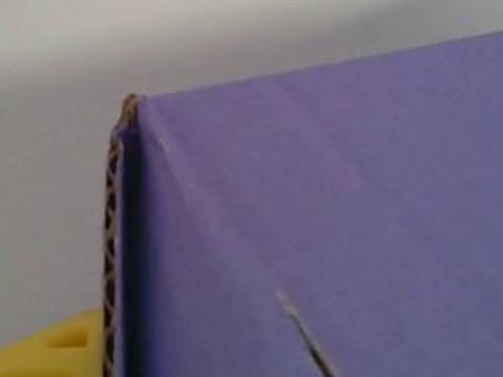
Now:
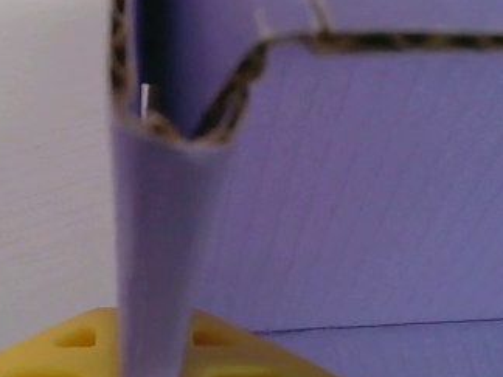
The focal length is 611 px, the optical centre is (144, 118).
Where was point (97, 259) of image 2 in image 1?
hidden
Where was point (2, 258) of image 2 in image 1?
[34, 314]
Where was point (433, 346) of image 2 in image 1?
out of view
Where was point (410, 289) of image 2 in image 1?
out of view
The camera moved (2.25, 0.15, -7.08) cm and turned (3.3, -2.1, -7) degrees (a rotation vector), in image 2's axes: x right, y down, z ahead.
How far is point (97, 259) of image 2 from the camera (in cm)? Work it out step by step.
In image 1: hidden, so can't triangulate
Estimated depth ~ 21.4 cm
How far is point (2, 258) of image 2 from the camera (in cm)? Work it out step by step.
In image 1: (34, 314)
Lens distortion: small
With the camera's turn undone = (34, 314) rotated by (-3.3, 2.1, 7) degrees = (30, 338)
Parallax in y = 338 - 258 = 80 px
Pixels from centre = 338 - 118 = 220 px
Depth = (focal length * move down - pixels from centre * move ahead) / parallax = (611 * 0.15 - 220 * (-7.08)) / 80 = (91.65 - (-1557.6)) / 80 = 1649.25 / 80 = 20.6 cm
